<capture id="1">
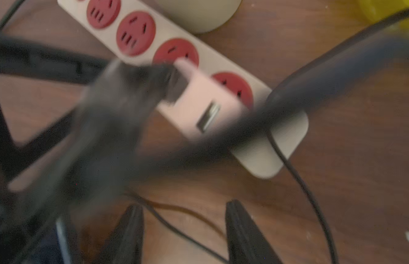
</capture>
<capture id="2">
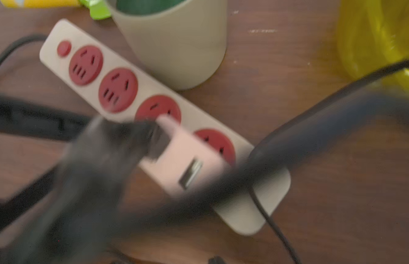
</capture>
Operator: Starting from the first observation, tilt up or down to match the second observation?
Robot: up
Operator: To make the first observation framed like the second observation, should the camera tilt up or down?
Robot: up
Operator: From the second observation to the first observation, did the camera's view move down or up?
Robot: down
